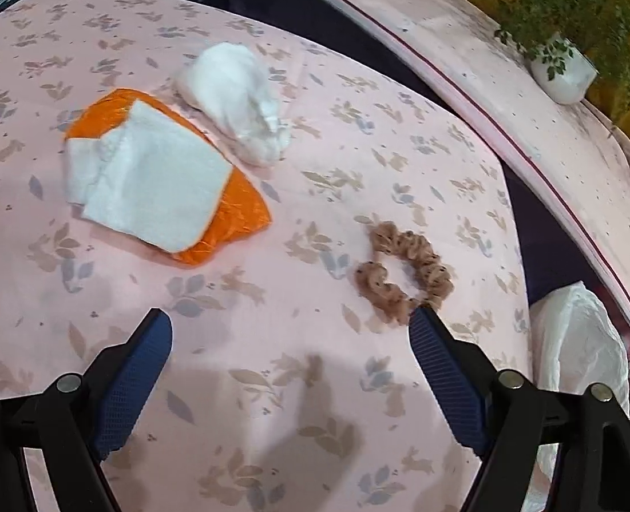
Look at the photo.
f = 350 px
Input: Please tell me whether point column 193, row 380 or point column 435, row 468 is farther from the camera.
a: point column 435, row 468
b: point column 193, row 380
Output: a
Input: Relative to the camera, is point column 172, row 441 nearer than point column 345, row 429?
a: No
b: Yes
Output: b
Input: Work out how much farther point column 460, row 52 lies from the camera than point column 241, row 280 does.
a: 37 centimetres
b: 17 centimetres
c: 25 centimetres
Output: c
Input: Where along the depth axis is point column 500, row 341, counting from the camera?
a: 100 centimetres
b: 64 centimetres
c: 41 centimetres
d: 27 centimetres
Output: d
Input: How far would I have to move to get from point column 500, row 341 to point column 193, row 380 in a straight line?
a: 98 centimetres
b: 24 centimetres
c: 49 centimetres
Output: b
